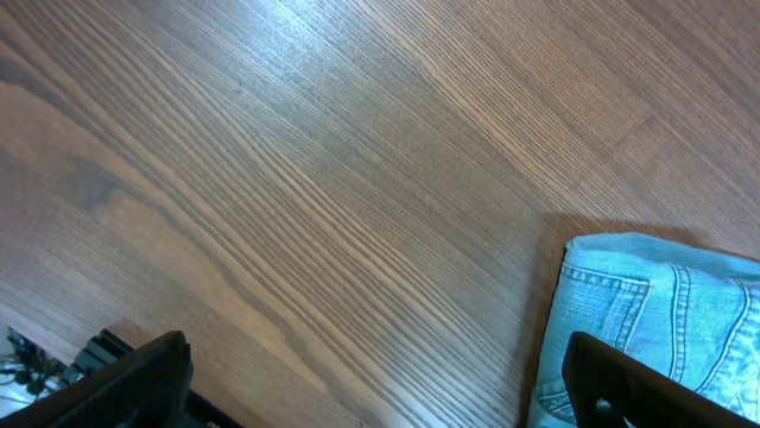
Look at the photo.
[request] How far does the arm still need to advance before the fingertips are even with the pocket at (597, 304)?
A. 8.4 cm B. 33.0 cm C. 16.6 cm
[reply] C. 16.6 cm
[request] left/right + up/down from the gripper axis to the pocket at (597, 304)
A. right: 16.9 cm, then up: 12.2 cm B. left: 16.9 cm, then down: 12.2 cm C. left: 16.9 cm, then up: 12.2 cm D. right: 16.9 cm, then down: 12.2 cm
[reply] D. right: 16.9 cm, then down: 12.2 cm
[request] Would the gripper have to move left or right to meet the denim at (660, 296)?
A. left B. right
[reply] B. right
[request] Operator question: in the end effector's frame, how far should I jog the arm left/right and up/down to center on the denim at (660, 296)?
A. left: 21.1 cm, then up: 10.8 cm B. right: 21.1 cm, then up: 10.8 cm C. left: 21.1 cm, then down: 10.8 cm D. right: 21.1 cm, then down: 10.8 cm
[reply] D. right: 21.1 cm, then down: 10.8 cm
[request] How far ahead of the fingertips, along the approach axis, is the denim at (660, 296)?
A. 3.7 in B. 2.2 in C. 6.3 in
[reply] C. 6.3 in
